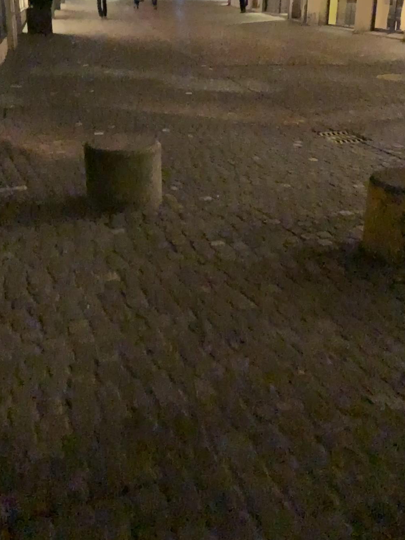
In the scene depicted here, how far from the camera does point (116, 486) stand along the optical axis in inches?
72.2

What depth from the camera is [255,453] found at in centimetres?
195

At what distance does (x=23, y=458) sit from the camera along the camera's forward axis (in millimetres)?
1931

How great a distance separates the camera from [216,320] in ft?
8.91

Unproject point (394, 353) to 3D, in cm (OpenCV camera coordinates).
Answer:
(74, 32, 249)

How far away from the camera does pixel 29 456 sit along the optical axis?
1943mm

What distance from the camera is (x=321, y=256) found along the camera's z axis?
3.38 metres

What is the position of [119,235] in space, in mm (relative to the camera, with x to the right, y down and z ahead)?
(-464, -194, 3601)

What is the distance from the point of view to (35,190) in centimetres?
438

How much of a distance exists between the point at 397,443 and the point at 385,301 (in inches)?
40.4

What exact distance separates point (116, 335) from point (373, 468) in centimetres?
114

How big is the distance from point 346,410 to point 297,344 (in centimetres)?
44

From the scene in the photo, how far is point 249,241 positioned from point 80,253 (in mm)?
923

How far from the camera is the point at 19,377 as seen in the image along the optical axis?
2321mm

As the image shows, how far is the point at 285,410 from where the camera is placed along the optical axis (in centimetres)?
213

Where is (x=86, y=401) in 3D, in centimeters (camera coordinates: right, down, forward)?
(-39, 44, 219)

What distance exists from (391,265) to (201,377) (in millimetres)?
1426
